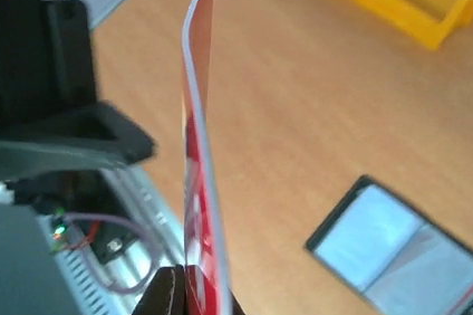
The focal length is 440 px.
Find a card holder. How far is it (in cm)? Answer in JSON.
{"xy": [427, 283], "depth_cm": 41.9}
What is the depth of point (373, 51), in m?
0.523
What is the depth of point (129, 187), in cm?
60.3
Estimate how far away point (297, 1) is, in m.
0.589
